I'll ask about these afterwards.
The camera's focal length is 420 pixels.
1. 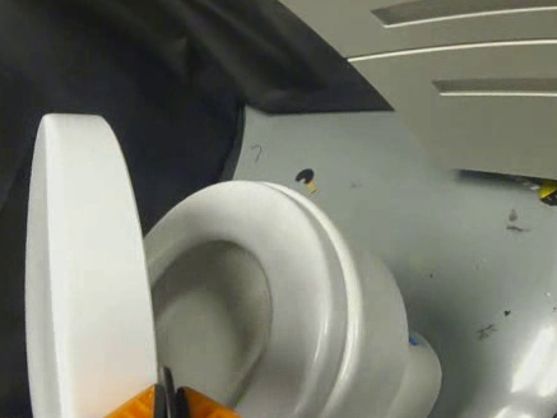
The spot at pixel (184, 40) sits 1020 millimeters from the camera.
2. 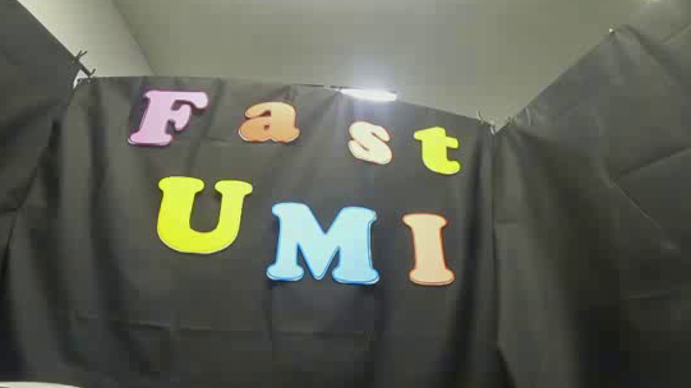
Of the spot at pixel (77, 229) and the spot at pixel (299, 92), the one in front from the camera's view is the spot at pixel (77, 229).
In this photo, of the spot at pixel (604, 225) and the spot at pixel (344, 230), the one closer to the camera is the spot at pixel (604, 225).
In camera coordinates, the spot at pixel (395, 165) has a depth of 1685 millimeters.
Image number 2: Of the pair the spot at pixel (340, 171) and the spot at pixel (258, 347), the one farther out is the spot at pixel (340, 171).
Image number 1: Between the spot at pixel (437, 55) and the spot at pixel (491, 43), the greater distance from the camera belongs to the spot at pixel (437, 55).
